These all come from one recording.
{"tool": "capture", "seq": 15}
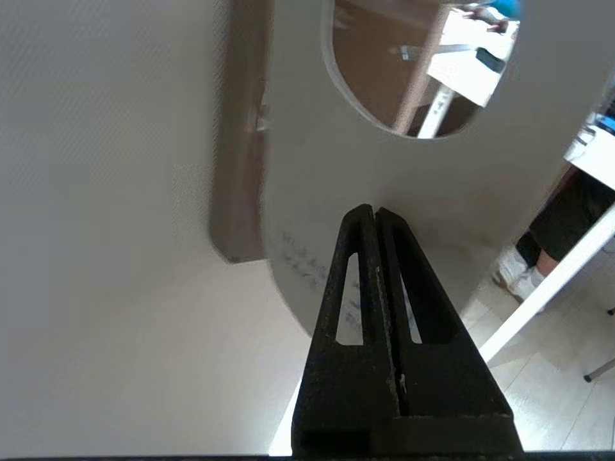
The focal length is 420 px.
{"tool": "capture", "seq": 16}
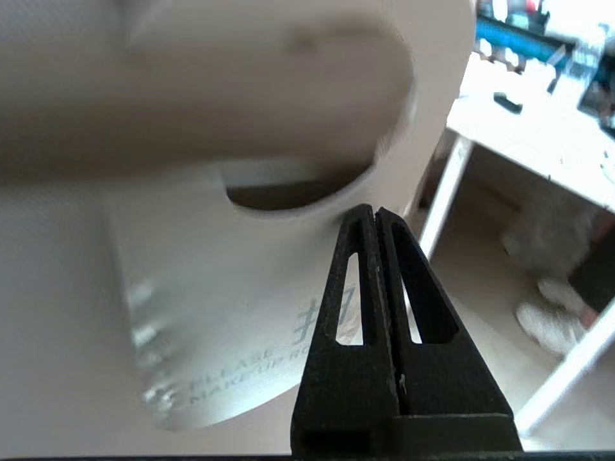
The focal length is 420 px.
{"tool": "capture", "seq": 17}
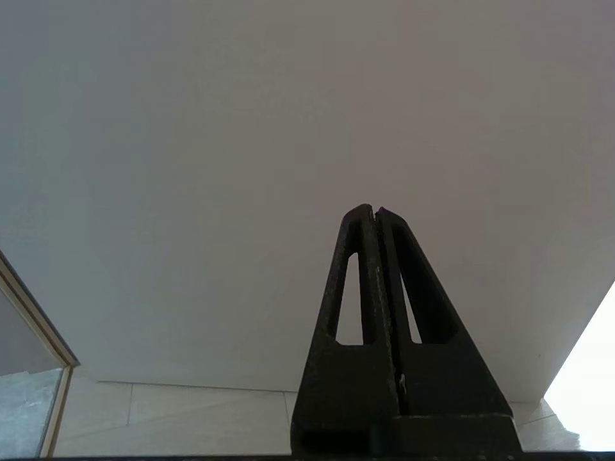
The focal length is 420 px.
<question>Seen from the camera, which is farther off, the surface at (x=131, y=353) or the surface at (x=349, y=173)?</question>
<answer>surface at (x=131, y=353)</answer>
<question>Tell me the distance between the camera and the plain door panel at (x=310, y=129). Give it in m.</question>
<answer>0.482</answer>
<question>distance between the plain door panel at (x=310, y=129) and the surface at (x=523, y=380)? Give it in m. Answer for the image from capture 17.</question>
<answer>0.626</answer>
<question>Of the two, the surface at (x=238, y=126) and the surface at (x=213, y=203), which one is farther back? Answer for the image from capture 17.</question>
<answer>surface at (x=213, y=203)</answer>
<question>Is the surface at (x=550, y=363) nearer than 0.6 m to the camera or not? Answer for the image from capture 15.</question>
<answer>no</answer>
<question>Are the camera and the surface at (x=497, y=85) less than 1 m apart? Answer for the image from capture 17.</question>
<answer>yes</answer>
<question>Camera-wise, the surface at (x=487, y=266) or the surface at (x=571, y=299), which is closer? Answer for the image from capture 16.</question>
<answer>surface at (x=571, y=299)</answer>
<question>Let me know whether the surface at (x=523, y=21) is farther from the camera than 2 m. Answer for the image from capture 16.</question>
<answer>no</answer>
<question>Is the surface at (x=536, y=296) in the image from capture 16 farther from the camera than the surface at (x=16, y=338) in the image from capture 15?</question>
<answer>yes</answer>
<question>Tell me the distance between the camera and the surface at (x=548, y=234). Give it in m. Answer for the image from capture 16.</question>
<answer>1.455</answer>
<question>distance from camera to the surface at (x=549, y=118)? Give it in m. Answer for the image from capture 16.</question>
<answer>0.947</answer>
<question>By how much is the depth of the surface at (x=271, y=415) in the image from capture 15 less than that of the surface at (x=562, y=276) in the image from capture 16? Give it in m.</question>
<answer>1.040</answer>
